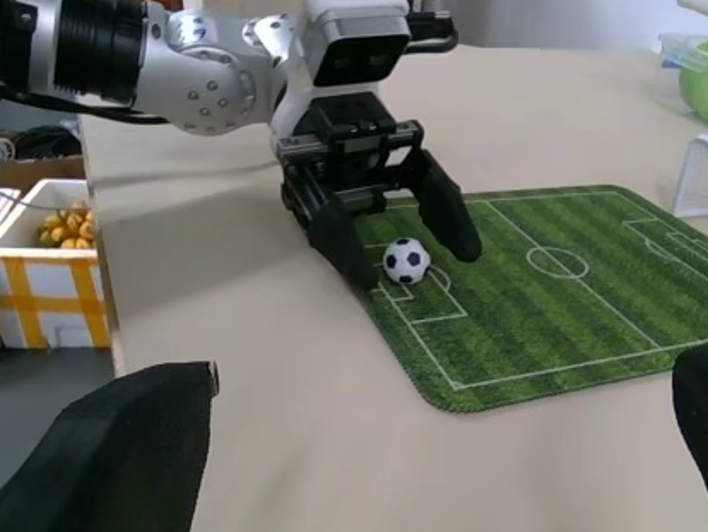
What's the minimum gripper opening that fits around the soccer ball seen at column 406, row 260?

Best guess: 2.2 centimetres.

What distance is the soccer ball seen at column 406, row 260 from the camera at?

Its depth is about 32.6 centimetres.

